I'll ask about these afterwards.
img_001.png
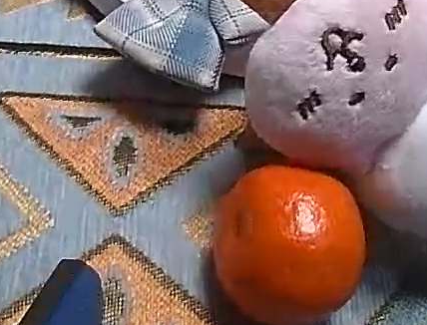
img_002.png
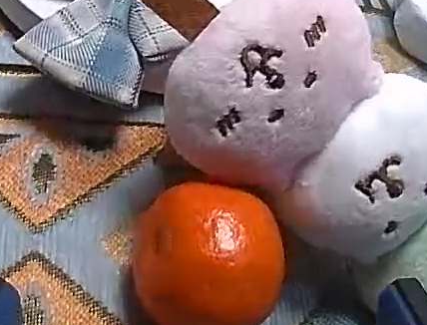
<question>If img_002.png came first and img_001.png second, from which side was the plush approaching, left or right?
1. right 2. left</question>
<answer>2.</answer>
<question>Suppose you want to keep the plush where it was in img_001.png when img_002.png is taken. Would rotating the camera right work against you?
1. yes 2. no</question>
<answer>1.</answer>
